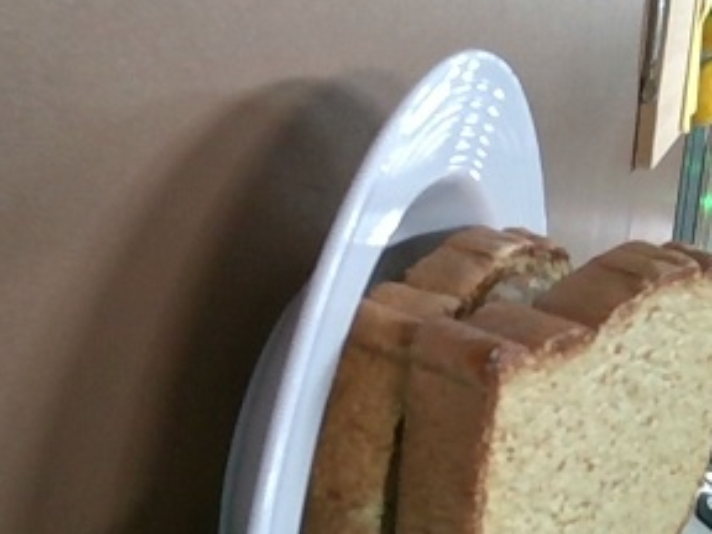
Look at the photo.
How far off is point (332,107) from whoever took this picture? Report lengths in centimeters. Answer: 23.5 cm.
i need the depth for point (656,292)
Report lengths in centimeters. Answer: 21.9 cm.
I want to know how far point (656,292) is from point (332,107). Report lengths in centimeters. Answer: 8.8 cm.
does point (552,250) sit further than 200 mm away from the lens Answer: Yep.
